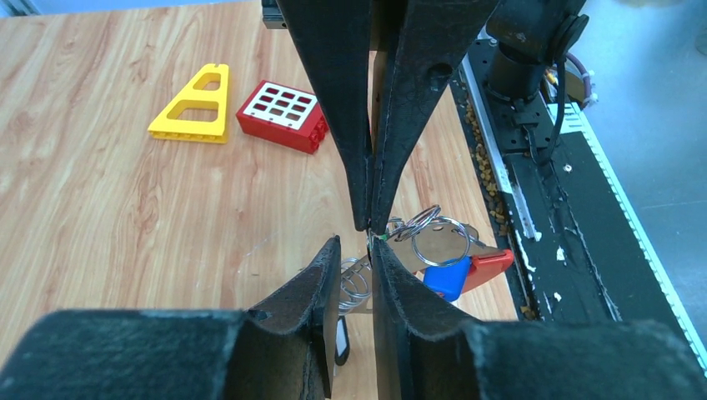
Q: What is the depth value of pixel 297,252?
A: 363 mm
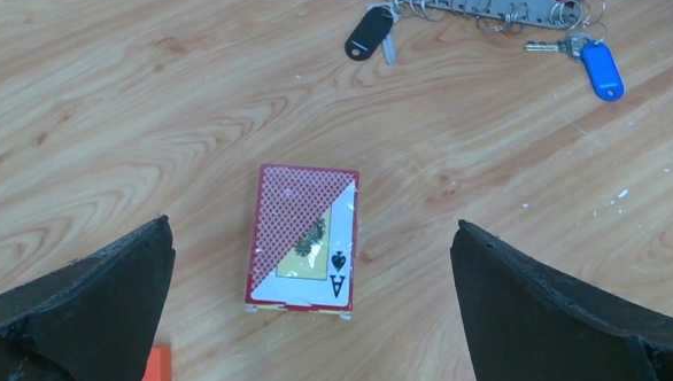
Q: What is the depth value of pixel 4,165?
A: 335 mm
